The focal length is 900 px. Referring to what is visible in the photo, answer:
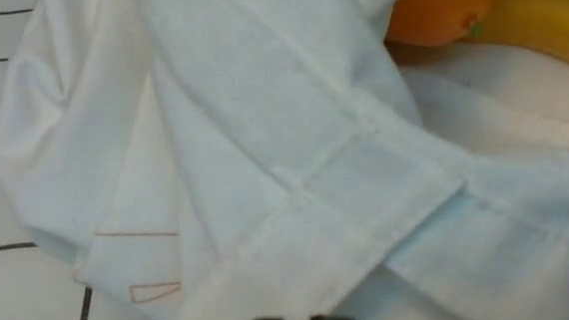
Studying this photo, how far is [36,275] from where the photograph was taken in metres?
0.32

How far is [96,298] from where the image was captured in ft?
1.00

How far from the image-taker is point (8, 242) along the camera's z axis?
0.33m

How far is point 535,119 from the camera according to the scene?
33.9cm

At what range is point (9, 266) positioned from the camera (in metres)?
0.32

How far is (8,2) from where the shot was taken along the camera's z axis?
45.7 cm

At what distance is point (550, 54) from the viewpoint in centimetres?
34.4

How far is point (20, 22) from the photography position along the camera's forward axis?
441 mm

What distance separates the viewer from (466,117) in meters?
0.34
